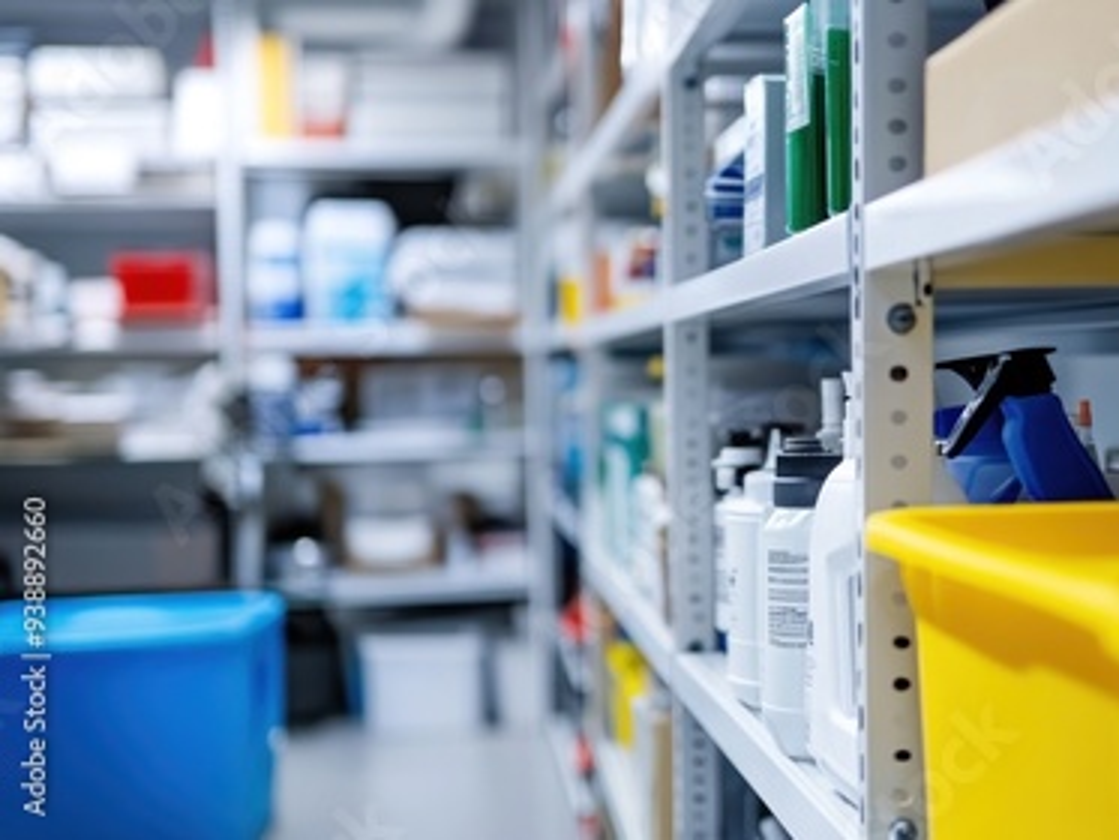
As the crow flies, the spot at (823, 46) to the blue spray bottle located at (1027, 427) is 0.45 m.
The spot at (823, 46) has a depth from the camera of 2.09 m.
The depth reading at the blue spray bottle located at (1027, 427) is 1.88 m.
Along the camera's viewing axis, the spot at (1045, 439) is 1.88 m out.
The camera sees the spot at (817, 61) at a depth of 2.11 m.
